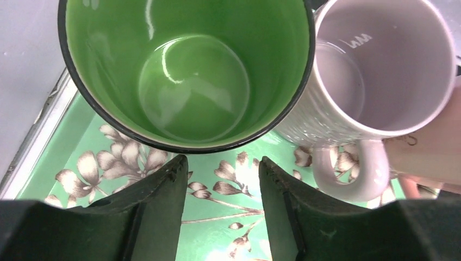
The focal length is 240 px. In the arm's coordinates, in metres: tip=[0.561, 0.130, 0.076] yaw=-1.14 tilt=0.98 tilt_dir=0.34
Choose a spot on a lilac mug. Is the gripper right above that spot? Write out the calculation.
Lilac mug: at (380, 70)
Going straight down, the gripper lands at: (215, 159)
Gap right in the picture: about 0.128 m
Gap up in the picture: about 0.070 m
Picture right, in the arm's axes = (cos(yaw), sin(yaw)) = (cos(-1.14), sin(-1.14)) = (0.418, -0.909)
Picture up, in the arm's axes = (-sin(yaw), cos(yaw)) = (0.909, 0.418)
Move = gap right * picture right + gap up * picture up = 0.128 * (0.418, -0.909) + 0.070 * (0.909, 0.418) = (0.117, -0.087) m
New position = tip + move = (0.561, 0.130) + (0.117, -0.087) = (0.678, 0.043) m
Distance to move = sqrt(0.117^2 + (-0.087)^2) = 0.146 m
Lined up (within 0.02 m)? 0.146 >= 0.02, so no
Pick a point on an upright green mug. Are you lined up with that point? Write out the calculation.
Upright green mug: at (185, 70)
Going straight down, the gripper lands at: (215, 159)
Gap right in the picture: about -0.025 m
Gap up in the picture: about 0.060 m
Picture right, in the arm's axes = (cos(yaw), sin(yaw)) = (cos(-1.14), sin(-1.14)) = (0.418, -0.909)
Picture up, in the arm's axes = (-sin(yaw), cos(yaw)) = (0.909, 0.418)
Move = gap right * picture right + gap up * picture up = -0.025 * (0.418, -0.909) + 0.060 * (0.909, 0.418) = (0.044, 0.048) m
New position = tip + move = (0.561, 0.130) + (0.044, 0.048) = (0.605, 0.178) m
Distance to move = sqrt(0.044^2 + 0.048^2) = 0.065 m
Lined up (within 0.02 m)? 0.065 >= 0.02, so no
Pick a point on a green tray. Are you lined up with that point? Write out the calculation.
Green tray: at (229, 217)
Going straight down, the gripper lands at: (215, 159)
Gap right in the picture: about 0.012 m
Gap up in the picture: about -0.048 m
Picture right, in the arm's axes = (cos(yaw), sin(yaw)) = (cos(-1.14), sin(-1.14)) = (0.418, -0.909)
Picture up, in the arm's axes = (-sin(yaw), cos(yaw)) = (0.909, 0.418)
Move = gap right * picture right + gap up * picture up = 0.012 * (0.418, -0.909) + (-0.048) * (0.909, 0.418) = (-0.039, -0.031) m
New position = tip + move = (0.561, 0.130) + (-0.039, -0.031) = (0.522, 0.099) m
Distance to move = sqrt((-0.039)^2 + (-0.031)^2) = 0.050 m
Lined up (within 0.02 m)? 0.050 >= 0.02, so no
